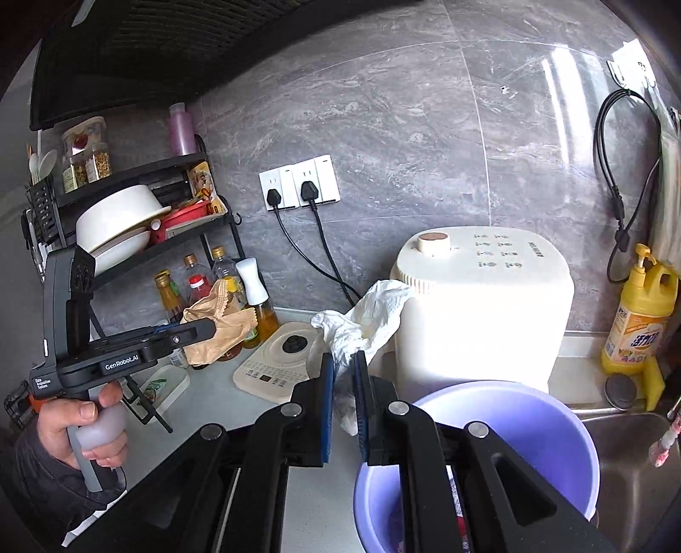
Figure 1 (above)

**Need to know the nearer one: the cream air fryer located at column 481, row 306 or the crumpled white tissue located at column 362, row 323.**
The crumpled white tissue is the nearer one.

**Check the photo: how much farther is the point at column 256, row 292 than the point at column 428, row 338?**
Roughly 35.8 cm farther from the camera.

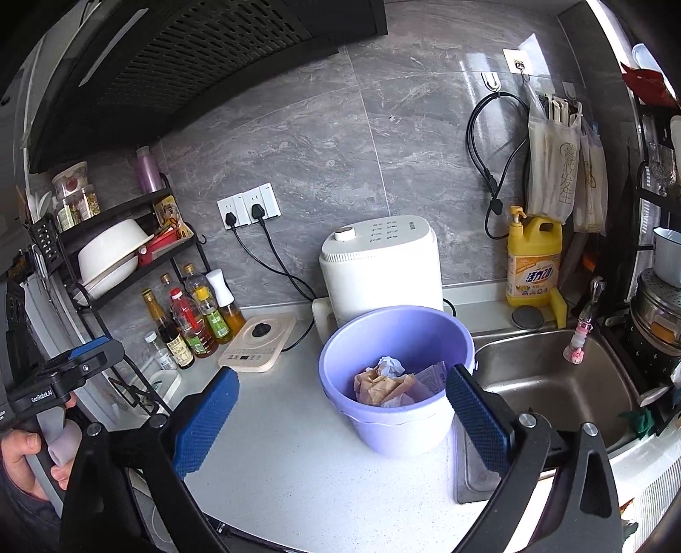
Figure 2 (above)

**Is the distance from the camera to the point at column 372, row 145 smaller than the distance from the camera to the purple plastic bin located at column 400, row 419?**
No.

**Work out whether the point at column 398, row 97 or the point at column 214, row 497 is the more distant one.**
The point at column 398, row 97 is the farther one.

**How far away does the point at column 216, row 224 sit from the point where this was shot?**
It's about 67.1 cm away.

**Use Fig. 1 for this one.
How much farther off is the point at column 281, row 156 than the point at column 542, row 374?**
26.3 cm farther.

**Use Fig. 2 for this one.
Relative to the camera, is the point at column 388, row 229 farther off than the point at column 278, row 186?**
No.

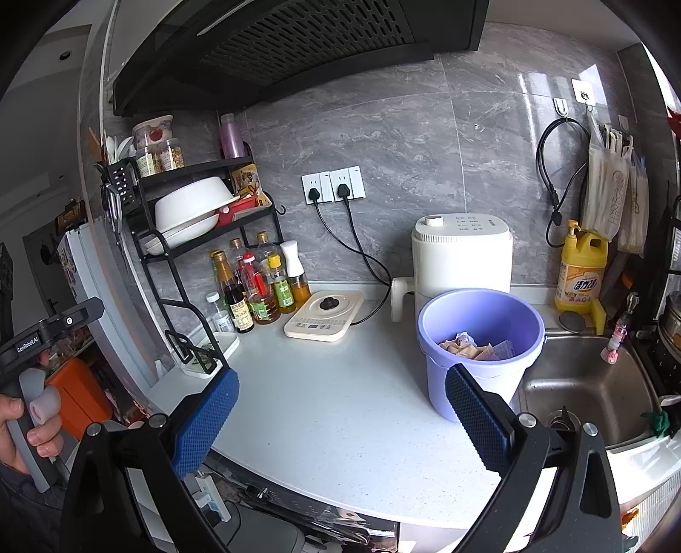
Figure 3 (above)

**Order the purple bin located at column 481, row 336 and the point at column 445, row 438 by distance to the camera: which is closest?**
The point at column 445, row 438 is nearer the lens.

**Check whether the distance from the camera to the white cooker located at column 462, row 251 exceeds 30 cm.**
Yes.

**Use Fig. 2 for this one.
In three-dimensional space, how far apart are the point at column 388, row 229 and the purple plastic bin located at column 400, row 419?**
Best guess: 31.7 cm.

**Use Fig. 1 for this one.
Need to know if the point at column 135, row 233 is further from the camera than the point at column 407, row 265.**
Yes.

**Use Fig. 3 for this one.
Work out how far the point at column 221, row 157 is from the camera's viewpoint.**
I'd estimate 73.8 cm.

